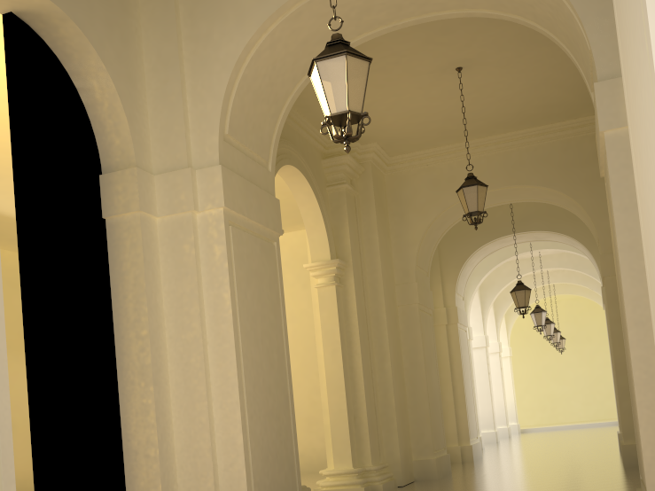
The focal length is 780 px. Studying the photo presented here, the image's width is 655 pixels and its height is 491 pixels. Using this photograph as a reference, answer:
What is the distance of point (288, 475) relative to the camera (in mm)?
8234

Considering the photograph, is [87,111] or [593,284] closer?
[87,111]

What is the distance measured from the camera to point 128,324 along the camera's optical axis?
756cm

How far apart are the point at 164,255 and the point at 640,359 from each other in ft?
15.0

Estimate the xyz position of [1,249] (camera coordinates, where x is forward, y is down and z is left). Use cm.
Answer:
(2082, 13, 862)

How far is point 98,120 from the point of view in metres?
7.92

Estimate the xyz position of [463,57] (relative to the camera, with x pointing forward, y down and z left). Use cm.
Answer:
(1220, -277, -205)

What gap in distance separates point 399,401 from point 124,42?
9.07 metres

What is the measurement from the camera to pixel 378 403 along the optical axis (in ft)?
47.6

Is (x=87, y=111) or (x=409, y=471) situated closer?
(x=87, y=111)

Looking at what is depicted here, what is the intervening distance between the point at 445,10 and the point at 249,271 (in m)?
3.49

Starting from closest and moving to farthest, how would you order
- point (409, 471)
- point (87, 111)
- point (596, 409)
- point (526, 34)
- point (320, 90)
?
point (320, 90)
point (87, 111)
point (526, 34)
point (409, 471)
point (596, 409)

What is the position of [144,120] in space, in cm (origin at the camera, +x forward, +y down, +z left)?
(816, -123, 185)

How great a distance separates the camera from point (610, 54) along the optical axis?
6871 mm

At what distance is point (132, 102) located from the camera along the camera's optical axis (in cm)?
800

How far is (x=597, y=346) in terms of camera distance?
39433 mm

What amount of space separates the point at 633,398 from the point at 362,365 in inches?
300

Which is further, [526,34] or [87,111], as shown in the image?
[526,34]

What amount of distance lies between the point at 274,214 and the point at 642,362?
4.42 meters

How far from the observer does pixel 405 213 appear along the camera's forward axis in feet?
53.1

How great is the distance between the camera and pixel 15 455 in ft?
64.4

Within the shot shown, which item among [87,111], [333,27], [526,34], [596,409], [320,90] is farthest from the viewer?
[596,409]

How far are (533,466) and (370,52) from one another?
9.27 metres
